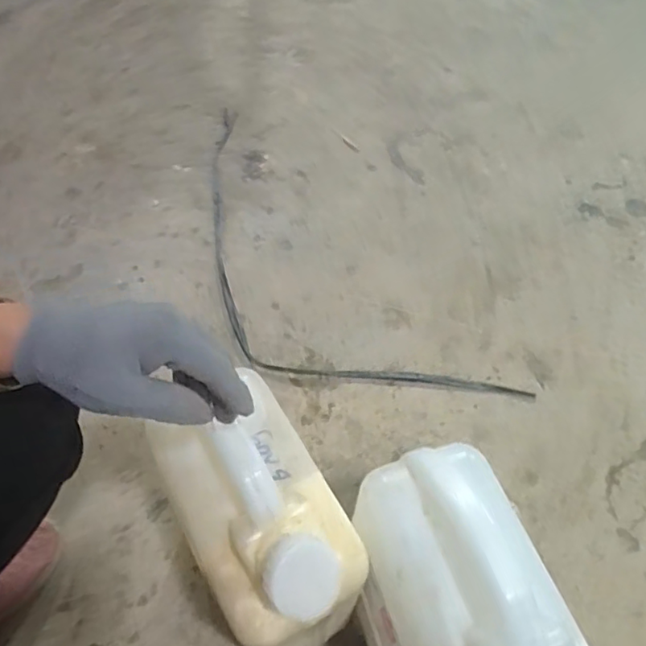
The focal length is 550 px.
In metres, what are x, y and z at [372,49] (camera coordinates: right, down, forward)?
(0.115, -0.641, 1.280)

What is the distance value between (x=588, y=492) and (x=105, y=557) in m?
0.57

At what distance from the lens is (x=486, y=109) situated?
3.850 feet

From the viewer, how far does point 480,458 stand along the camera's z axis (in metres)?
0.44

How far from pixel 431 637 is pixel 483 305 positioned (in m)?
0.54

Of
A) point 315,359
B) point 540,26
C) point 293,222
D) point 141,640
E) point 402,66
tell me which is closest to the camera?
point 141,640

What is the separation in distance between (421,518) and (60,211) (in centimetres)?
80.1

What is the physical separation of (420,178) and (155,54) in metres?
0.71

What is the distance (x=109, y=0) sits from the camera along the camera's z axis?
1423mm

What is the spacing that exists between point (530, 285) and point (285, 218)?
1.364 feet

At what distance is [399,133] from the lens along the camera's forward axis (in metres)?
1.08

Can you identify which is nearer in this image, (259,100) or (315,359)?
(315,359)

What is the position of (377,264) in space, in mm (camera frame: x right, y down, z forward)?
(85, -92, 862)

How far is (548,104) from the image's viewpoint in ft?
3.89

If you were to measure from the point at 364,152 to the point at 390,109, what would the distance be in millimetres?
159

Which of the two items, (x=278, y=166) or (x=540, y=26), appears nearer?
(x=278, y=166)

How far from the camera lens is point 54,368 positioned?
0.971 feet

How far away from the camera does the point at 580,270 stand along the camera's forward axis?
35.55 inches

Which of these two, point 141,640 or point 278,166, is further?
point 278,166

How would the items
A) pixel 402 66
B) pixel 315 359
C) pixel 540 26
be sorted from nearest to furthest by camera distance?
pixel 315 359 < pixel 402 66 < pixel 540 26

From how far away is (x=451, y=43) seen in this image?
1.33 meters

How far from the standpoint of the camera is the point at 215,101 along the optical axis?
1.13 meters

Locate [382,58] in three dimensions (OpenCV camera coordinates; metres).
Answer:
(0.136, -0.609, 1.257)
